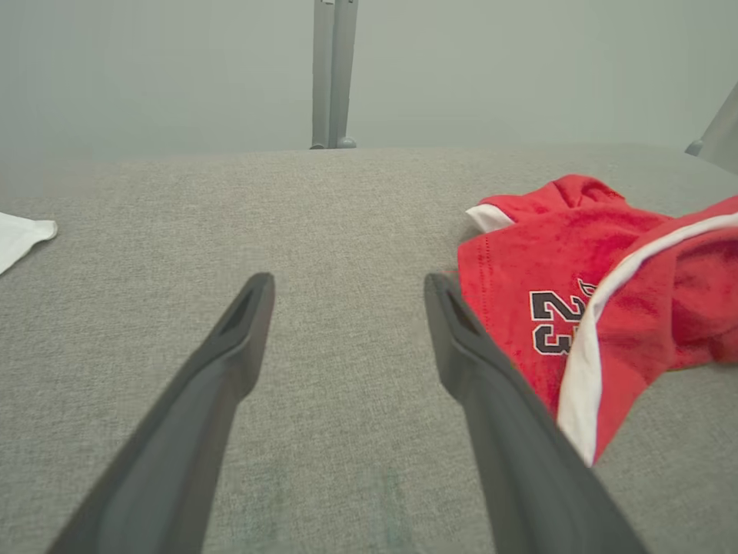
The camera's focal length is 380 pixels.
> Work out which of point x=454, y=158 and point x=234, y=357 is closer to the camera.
point x=234, y=357
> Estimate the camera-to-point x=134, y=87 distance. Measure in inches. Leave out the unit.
21.4
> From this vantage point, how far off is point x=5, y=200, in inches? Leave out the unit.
10.6
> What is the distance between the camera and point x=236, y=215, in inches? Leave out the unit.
11.0
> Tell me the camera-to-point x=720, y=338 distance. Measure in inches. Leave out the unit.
8.8
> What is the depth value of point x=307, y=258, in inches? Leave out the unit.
10.0
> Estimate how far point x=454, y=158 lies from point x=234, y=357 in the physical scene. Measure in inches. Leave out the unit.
15.4
